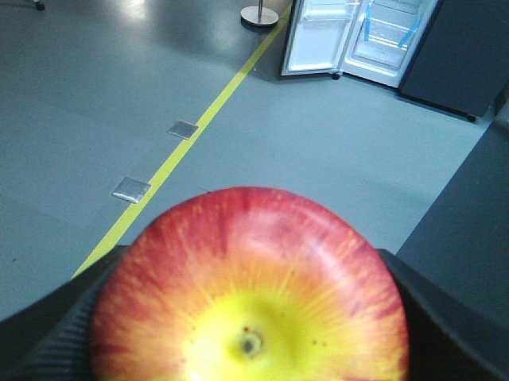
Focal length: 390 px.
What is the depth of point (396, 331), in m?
0.087
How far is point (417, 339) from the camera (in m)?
0.088
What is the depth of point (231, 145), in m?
1.891
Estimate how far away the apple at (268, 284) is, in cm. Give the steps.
Actual span ≈ 6.7 cm
Endpoints: (105, 284), (394, 284)
Span in the image = 394 − 105 = 289 px
Depth = focal length × actual span / span in the image = 390 × 6.7 / 289 = 9.0 cm
